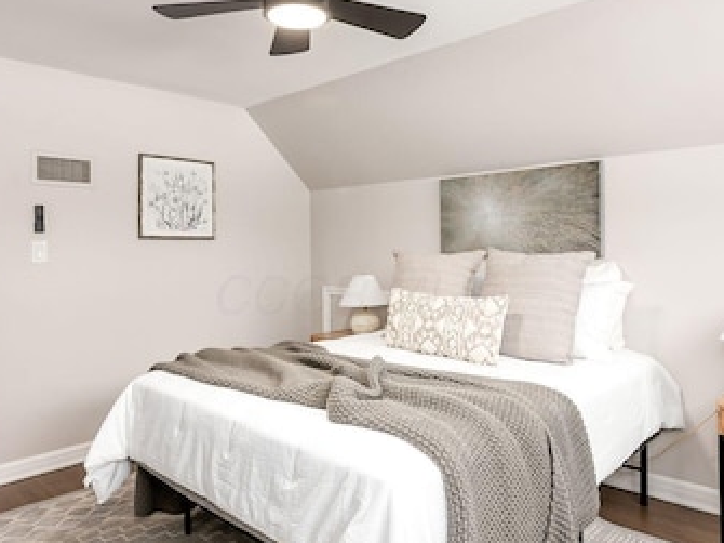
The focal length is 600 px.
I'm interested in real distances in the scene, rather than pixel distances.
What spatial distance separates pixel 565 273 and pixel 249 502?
1.83 meters

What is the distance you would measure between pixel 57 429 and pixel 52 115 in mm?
1817

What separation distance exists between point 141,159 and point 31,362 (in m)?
1.39

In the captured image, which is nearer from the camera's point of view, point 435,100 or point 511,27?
point 511,27

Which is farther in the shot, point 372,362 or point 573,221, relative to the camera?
point 573,221

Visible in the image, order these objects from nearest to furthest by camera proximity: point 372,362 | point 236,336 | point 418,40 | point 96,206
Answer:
point 372,362
point 418,40
point 96,206
point 236,336

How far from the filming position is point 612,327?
3.04 meters

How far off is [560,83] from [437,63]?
0.63m

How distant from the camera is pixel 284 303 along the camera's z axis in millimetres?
4788

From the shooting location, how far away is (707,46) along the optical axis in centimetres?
252

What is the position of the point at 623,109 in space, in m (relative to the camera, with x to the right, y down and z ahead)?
(1.27, -0.78, 2.99)

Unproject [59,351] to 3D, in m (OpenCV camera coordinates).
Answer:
(-1.78, 0.47, 3.50)

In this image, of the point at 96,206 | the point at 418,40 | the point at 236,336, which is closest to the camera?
the point at 418,40

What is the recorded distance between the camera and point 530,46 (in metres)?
2.87

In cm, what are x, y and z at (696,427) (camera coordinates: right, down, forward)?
(166, 78, 300)

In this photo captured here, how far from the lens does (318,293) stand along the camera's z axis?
195 inches

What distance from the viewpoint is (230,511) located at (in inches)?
78.1

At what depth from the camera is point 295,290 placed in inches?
191

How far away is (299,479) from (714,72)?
2370 millimetres

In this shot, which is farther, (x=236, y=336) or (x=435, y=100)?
(x=236, y=336)

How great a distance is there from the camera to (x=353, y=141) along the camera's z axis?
414 cm

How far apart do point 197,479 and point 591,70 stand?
2459 mm

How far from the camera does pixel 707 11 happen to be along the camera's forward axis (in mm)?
2386
